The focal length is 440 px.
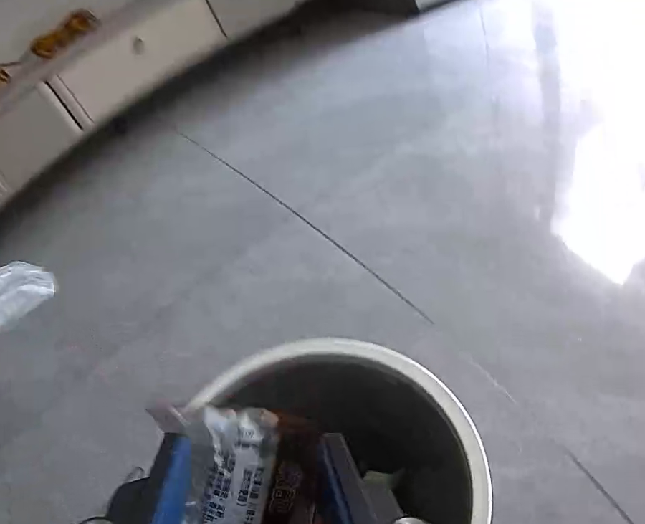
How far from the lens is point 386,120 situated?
1.024 meters

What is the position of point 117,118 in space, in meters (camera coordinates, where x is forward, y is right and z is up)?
(1.451, -0.725, 0.558)

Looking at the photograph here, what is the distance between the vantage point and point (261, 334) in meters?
0.695

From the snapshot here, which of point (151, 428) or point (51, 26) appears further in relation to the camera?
point (51, 26)

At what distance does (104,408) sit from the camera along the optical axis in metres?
0.669

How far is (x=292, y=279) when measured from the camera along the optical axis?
2.479ft

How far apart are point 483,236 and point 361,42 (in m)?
0.987

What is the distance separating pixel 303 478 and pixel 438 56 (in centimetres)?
134.9

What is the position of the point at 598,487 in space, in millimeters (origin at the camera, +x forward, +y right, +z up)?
(415, 356, -252)

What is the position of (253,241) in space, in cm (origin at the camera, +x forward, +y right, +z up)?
(85.0, -13.3, 4.1)

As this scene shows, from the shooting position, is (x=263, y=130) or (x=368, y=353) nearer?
(x=368, y=353)

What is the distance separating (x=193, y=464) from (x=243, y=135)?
3.719ft

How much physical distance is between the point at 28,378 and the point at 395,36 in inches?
58.50

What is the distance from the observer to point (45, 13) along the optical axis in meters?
1.195

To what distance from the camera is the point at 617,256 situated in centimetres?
62.4

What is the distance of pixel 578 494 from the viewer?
1.366 feet

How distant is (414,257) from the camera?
28.44 inches

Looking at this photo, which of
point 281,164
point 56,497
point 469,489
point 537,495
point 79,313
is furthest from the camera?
point 281,164

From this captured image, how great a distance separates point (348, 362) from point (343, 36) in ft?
4.767

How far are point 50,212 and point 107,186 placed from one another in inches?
9.57

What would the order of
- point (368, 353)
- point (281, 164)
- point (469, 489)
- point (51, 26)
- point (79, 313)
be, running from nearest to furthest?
point (469, 489)
point (368, 353)
point (79, 313)
point (281, 164)
point (51, 26)

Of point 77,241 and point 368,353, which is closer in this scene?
point 368,353

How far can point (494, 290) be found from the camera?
643mm
